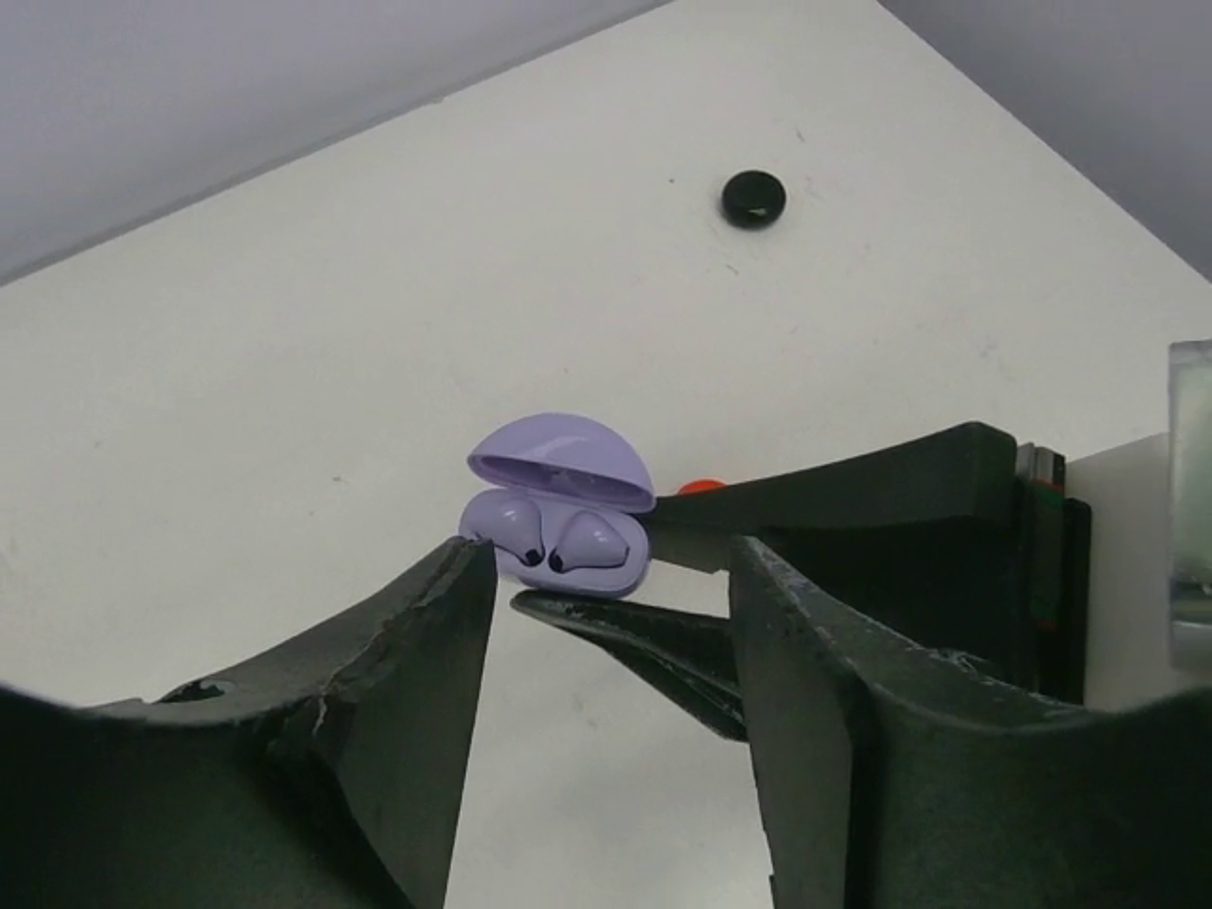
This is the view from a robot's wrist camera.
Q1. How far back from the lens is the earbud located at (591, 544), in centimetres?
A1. 18.0

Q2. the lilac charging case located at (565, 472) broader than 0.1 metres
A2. no

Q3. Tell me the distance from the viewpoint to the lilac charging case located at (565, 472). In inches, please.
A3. 7.0

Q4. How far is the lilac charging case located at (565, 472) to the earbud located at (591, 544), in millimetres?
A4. 19

